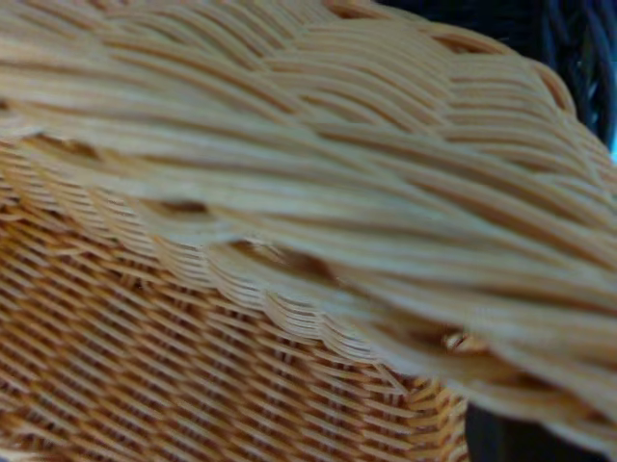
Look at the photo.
Give an estimate of the distance between the spot at pixel (245, 410) and the spot at pixel (137, 297). (in inches) Answer: Roughly 2.3 inches in a straight line.
At what distance from the camera does the spot at pixel (137, 297) appear, in inches? Answer: It's about 8.7 inches away.
Estimate the distance between the camera and the spot at pixel (245, 410). (in inches) Answer: I'd estimate 8.1 inches.
